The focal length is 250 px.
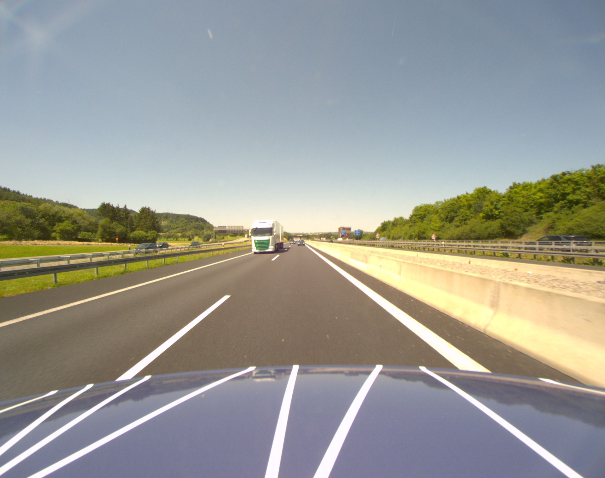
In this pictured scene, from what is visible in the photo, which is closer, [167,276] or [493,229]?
[167,276]

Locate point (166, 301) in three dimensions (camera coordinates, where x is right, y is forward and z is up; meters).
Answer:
(-3.95, 6.98, -1.80)

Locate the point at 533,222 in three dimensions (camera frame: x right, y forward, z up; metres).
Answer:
(41.95, 46.24, 3.01)

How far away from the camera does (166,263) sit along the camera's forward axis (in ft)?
63.8

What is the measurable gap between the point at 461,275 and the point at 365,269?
4663 mm

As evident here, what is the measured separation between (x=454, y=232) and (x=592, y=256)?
51910 millimetres

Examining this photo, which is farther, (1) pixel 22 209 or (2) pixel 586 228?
(1) pixel 22 209

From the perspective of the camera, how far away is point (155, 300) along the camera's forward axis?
279 inches

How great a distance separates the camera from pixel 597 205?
36.2 meters

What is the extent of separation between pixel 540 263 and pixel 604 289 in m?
16.8

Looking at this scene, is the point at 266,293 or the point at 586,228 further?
the point at 586,228

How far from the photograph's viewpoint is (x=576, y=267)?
15.2m

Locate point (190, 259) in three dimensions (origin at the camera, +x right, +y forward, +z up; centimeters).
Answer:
(-1076, 2316, -194)

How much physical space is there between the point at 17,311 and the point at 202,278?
5.54m

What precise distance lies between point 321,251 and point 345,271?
56.0ft

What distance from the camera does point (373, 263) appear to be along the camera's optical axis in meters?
9.94

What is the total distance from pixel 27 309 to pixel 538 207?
212 ft

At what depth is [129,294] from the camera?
313 inches

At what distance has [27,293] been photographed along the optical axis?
8614mm

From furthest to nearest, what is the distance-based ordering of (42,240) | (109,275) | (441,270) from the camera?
(42,240), (109,275), (441,270)

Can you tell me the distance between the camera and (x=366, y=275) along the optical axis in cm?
1014

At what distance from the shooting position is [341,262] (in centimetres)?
1650

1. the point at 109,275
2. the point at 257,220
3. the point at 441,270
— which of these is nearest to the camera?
the point at 441,270
